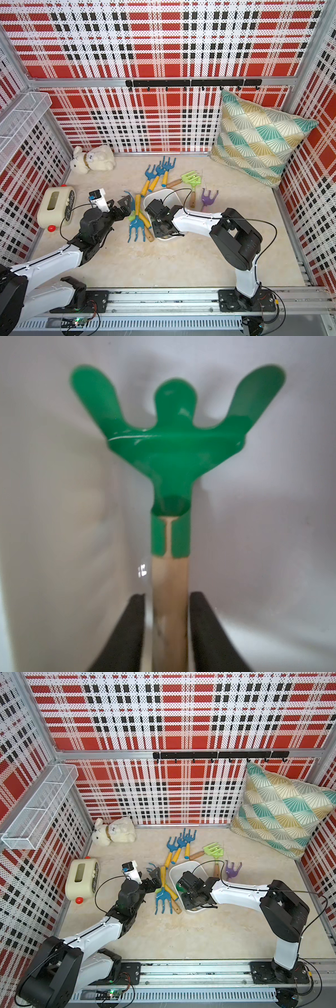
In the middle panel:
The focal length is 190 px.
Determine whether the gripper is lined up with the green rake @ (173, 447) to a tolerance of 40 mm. no
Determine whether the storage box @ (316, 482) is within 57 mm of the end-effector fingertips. no
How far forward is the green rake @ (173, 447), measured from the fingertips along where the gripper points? 2.3 cm
